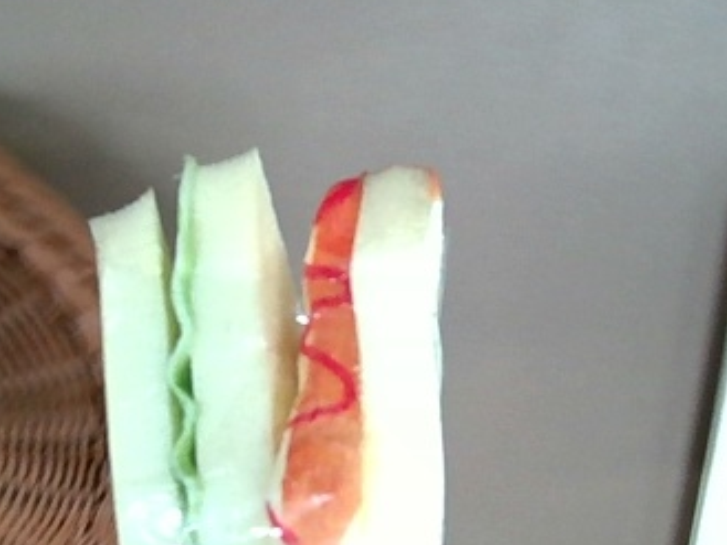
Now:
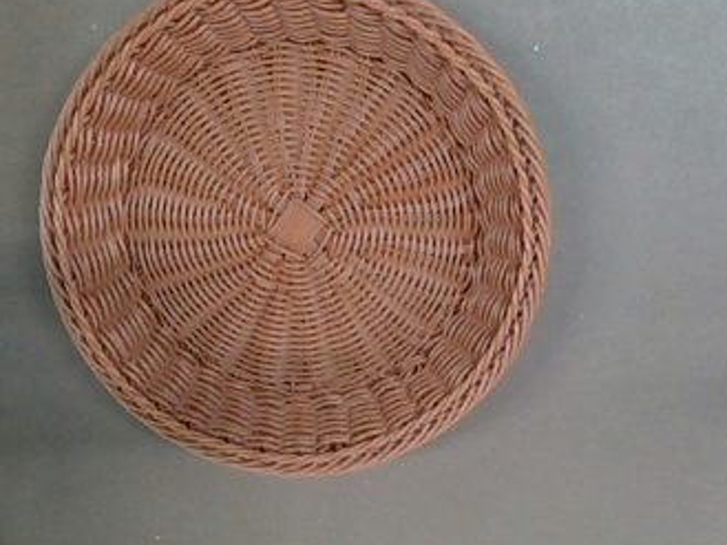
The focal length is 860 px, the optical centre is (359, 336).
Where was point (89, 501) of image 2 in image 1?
out of view
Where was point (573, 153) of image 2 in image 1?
hidden
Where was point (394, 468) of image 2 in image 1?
out of view
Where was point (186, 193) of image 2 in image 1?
out of view
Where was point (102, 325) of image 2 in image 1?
out of view
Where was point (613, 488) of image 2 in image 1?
out of view
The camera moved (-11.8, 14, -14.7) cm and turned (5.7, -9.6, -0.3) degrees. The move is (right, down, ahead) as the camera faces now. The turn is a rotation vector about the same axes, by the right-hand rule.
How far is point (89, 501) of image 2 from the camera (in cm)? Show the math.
In image 1: out of view, so can't triangulate
Depth ≈ 59.2 cm
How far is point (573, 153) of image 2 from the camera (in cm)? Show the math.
In image 1: hidden, so can't triangulate
Depth ≈ 52.1 cm
